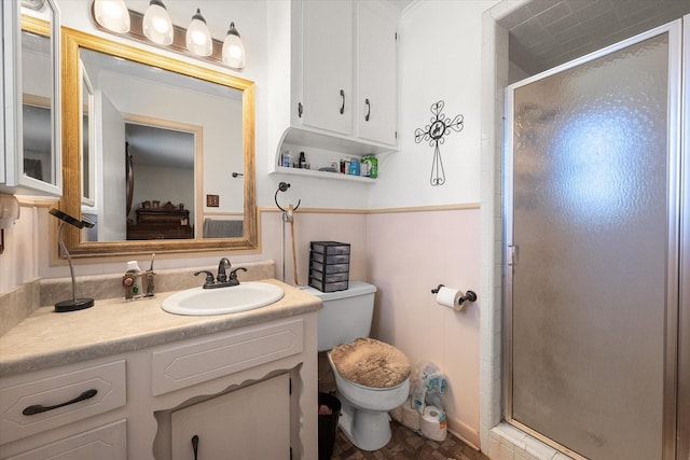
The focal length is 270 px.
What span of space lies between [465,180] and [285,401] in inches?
55.3

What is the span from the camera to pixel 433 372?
1610mm

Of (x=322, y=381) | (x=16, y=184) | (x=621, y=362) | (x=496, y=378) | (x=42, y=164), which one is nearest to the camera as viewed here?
(x=16, y=184)

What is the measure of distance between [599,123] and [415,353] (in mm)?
1517

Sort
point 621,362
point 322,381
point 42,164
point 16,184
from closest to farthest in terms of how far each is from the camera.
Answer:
point 16,184
point 42,164
point 621,362
point 322,381

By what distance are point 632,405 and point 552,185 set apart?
3.02ft

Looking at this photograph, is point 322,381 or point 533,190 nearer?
point 533,190

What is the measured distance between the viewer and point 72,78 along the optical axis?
116cm

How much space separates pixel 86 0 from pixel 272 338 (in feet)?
5.52

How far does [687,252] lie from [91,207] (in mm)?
2343

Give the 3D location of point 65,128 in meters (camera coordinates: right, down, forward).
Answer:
(-1.19, -0.43, 1.14)

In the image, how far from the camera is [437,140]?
1.62 metres

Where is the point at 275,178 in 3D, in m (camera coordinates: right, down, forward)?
(-0.44, -0.32, 1.69)

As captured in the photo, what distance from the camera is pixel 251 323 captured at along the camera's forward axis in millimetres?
1012

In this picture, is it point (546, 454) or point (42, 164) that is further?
point (546, 454)

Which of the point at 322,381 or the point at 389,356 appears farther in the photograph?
the point at 322,381

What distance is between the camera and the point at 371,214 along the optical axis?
211 cm

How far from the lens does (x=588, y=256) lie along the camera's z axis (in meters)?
1.15

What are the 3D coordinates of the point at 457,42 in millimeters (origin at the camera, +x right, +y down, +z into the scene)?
(628, -1046, 1499)

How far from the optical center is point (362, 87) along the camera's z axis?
1689 millimetres

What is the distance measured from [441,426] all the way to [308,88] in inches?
78.5

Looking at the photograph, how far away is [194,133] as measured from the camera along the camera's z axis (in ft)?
4.75

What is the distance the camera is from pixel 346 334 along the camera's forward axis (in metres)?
1.71
